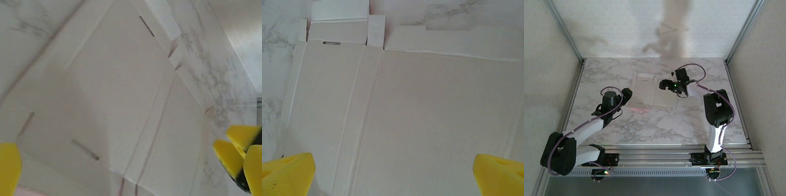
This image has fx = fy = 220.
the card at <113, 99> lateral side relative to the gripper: Left
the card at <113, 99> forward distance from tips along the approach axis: 149 mm
